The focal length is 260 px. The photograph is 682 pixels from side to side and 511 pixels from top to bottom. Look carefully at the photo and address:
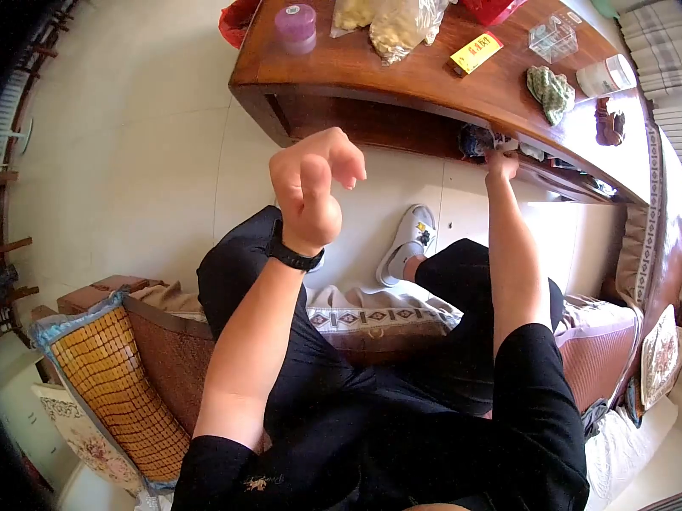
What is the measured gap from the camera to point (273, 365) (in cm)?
30.9

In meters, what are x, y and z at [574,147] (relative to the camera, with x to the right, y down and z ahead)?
(0.528, -0.256, 0.384)

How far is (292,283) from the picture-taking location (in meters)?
0.267

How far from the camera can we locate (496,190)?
442 mm

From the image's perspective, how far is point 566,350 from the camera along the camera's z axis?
0.567 metres

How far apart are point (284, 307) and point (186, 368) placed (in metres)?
0.400

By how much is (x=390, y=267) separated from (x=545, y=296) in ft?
1.845

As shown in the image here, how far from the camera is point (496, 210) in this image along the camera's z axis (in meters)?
0.429

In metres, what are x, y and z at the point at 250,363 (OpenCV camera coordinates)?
(-0.111, 0.128, 0.283)

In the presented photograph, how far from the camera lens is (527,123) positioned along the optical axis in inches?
14.80

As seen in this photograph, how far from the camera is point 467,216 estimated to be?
0.844 m

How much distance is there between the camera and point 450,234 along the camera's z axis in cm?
87.0

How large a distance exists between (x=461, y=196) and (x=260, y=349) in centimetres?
82.7

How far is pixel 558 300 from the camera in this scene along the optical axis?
38.2 centimetres

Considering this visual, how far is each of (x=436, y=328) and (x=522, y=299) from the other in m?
0.331

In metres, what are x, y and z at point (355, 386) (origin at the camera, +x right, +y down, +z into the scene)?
(0.023, 0.246, 0.450)
